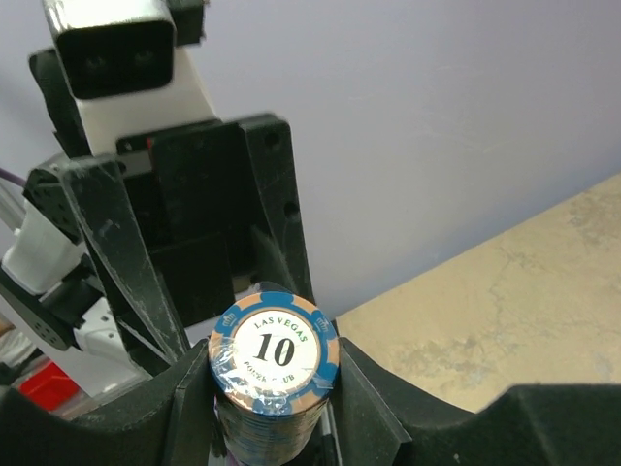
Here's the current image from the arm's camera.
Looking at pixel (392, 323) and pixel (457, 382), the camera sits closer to pixel (457, 382).
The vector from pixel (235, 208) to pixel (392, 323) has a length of 19.4 inches.
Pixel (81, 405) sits 39.2 inches from the camera.
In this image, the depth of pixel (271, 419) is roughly 4.6 inches.
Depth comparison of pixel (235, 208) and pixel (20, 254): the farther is pixel (20, 254).
